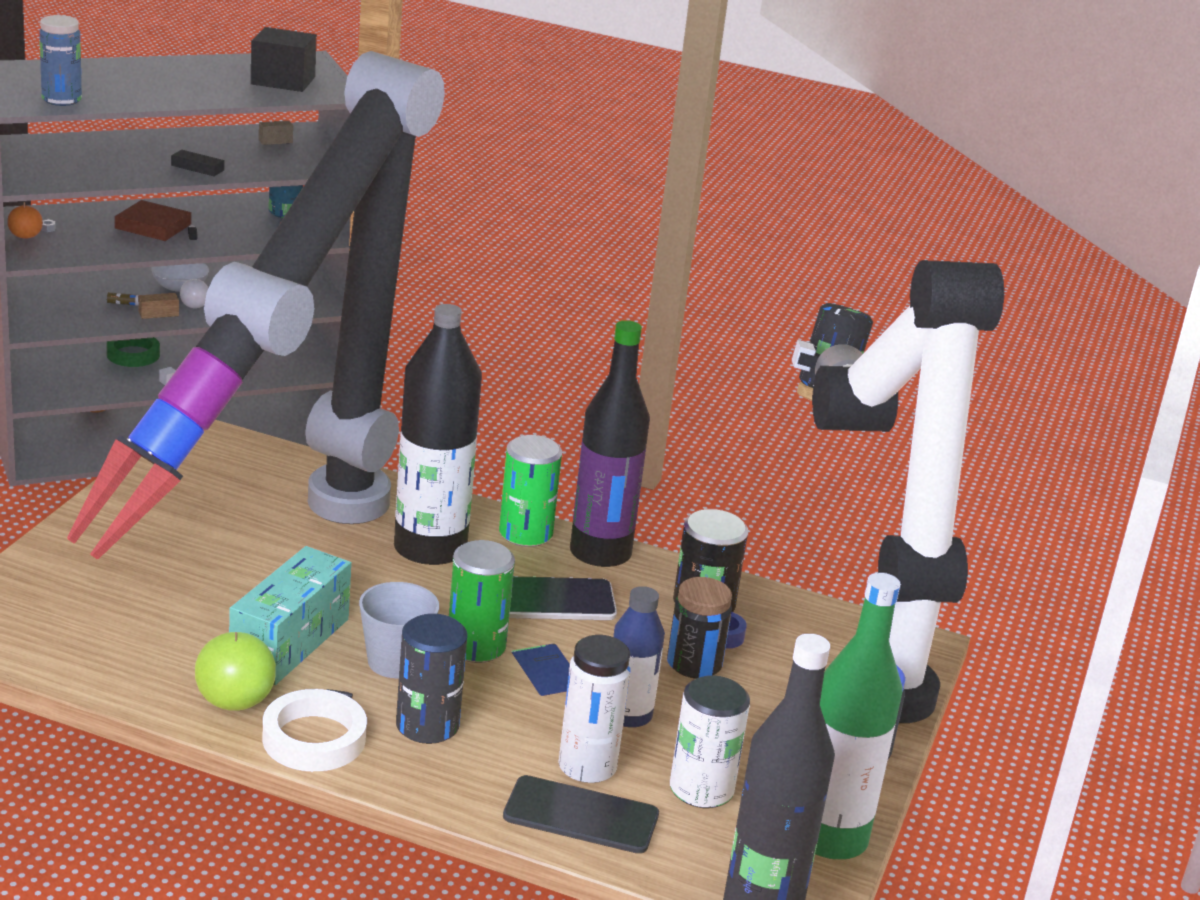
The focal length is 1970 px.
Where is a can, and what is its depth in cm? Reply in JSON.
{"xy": [712, 549], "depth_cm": 222.3}
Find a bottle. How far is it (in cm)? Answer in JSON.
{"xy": [612, 459], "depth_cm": 227.9}
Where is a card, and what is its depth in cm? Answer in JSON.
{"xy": [544, 668], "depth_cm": 215.7}
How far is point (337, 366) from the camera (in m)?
2.32
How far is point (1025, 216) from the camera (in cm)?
558.4
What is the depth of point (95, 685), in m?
2.05
